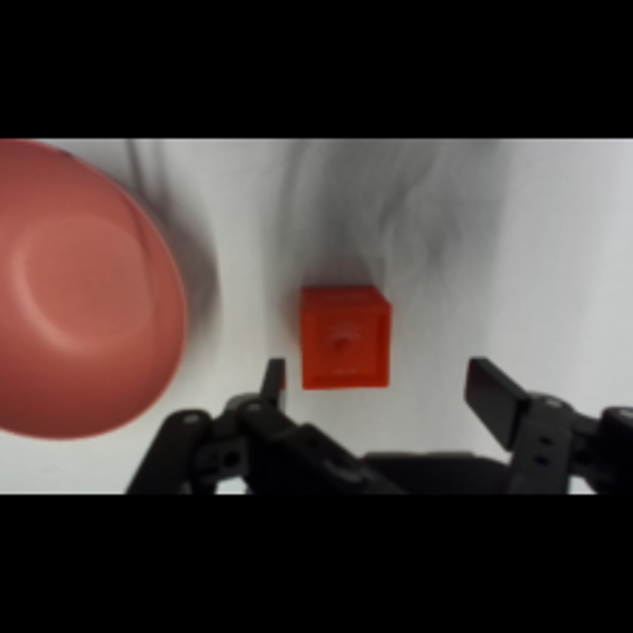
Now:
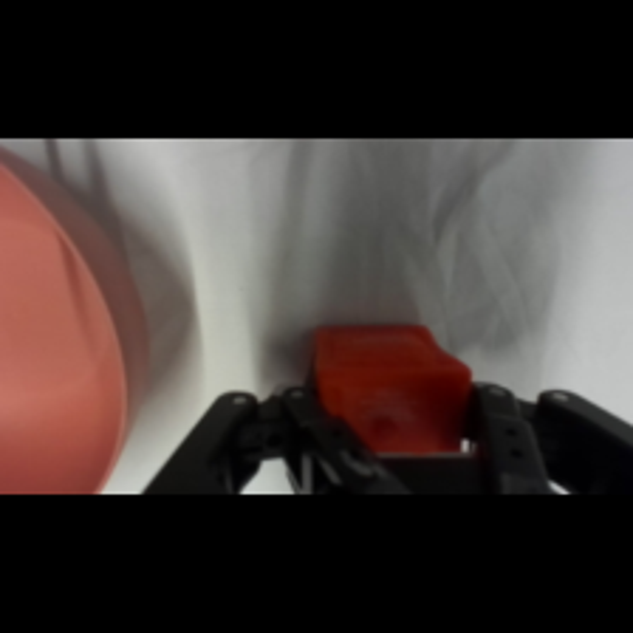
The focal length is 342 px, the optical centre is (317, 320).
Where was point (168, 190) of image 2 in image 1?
[201, 195]
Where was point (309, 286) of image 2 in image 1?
[297, 262]
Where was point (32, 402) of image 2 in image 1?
[100, 343]
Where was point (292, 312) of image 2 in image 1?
[285, 280]
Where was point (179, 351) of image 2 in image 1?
[206, 307]
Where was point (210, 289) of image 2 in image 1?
[229, 264]
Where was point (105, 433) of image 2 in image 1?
[158, 362]
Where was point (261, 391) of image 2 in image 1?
[263, 336]
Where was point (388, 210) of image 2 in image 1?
[351, 211]
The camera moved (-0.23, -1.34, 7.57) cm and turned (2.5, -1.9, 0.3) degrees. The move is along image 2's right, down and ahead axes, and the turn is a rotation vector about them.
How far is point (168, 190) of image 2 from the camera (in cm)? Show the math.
In image 1: (201, 195)
Lens distortion: small
Without the rotation = (201, 195) rotated by (-2.5, 1.9, -0.3) degrees = (215, 213)
Shift in x = 215 - 168 = 47 px
Pixels from centre = 215 - 317 = -102 px
Depth = (focal length · move right - pixels from centre · move ahead) / shift = (342 · (-0.23) - (-102) · 7.57) / 47 = (-78.66 - (-772.14)) / 47 = 693.48 / 47 = 14.8 cm
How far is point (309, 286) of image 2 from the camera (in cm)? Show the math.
In image 1: (297, 262)
Lens distortion: small
Without the rotation = (297, 262) rotated by (-2.5, 1.9, -0.3) degrees = (308, 277)
Shift in y = 277 - 286 = -9 px, too small to triangulate
Depth ≈ 16.0 cm
